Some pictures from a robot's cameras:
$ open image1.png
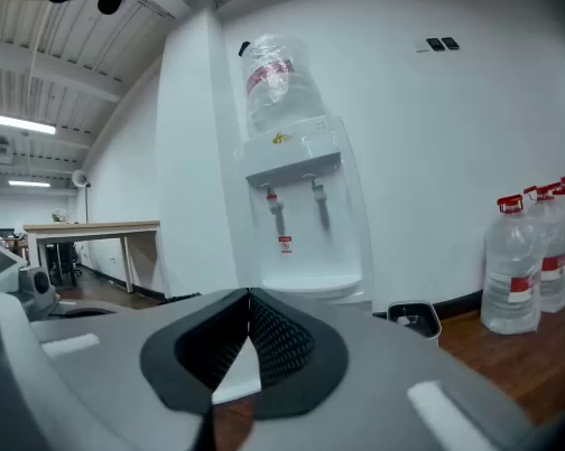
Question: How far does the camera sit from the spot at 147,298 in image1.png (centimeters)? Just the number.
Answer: 131.9

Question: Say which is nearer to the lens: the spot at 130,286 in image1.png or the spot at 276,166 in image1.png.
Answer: spot at 276,166 in image1.png

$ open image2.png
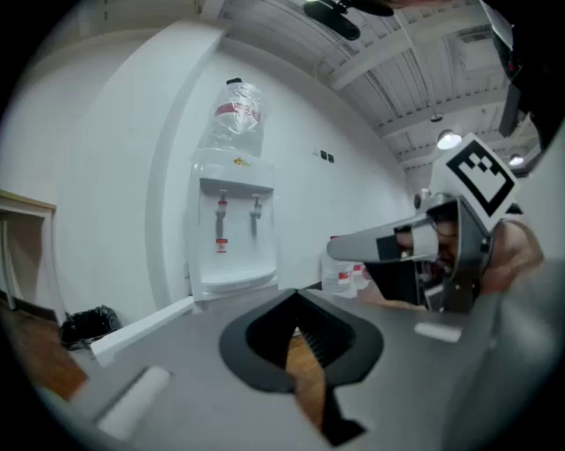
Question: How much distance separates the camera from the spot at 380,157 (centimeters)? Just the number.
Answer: 251.7

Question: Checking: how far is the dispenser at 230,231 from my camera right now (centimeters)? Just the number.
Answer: 40.1

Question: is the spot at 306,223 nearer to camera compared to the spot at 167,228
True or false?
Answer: false

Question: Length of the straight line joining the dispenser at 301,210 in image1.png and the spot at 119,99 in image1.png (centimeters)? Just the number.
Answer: 341.5

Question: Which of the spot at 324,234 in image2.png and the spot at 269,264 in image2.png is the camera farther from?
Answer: spot at 324,234 in image2.png

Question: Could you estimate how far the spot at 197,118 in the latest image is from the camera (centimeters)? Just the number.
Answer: 67.1

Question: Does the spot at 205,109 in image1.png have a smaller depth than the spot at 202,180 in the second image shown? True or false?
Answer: false

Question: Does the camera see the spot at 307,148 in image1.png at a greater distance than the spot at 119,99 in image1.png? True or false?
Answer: false

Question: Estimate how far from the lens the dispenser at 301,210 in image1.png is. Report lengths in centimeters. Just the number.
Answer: 42.0

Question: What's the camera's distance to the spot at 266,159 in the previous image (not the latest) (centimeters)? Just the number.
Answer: 39.8

